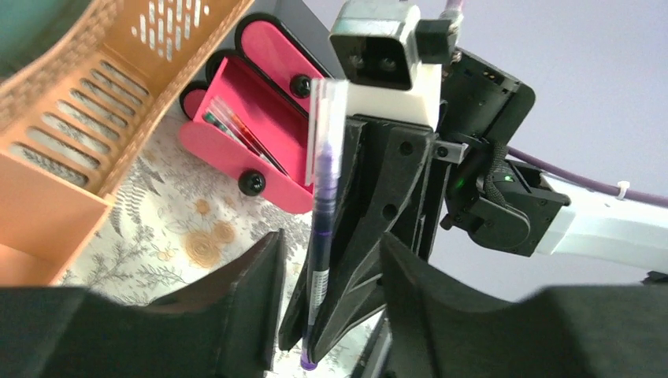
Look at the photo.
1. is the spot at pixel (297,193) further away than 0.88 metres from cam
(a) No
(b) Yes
(a) No
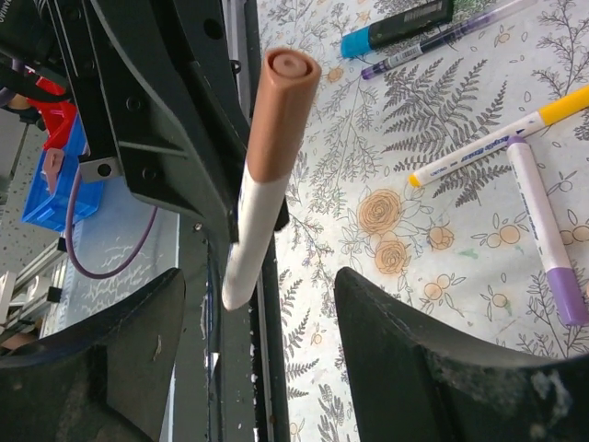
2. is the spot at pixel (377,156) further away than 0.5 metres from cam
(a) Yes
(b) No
(b) No
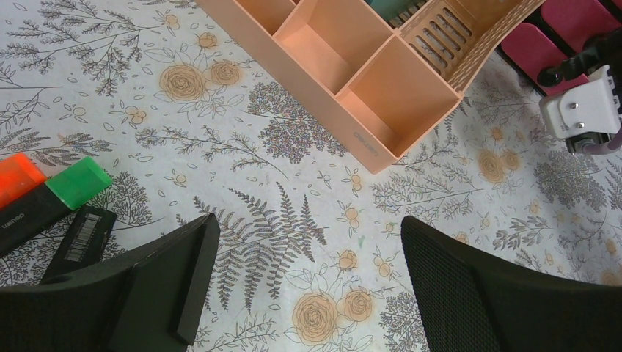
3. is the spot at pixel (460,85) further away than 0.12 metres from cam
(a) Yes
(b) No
(a) Yes
